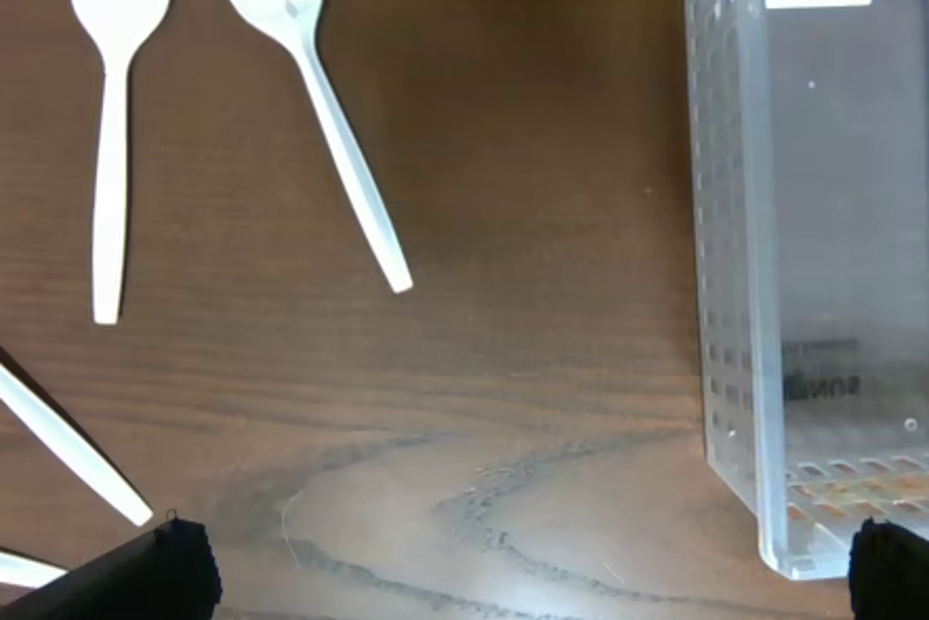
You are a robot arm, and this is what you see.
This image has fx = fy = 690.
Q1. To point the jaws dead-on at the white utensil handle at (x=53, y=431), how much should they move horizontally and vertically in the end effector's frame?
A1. It's 188 millimeters left and 87 millimeters down.

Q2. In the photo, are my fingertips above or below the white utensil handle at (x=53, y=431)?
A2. The fingertips appear below the white utensil handle at (x=53, y=431) in the photo.

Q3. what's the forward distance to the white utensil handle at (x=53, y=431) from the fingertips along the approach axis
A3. 151 millimeters along the approach axis.

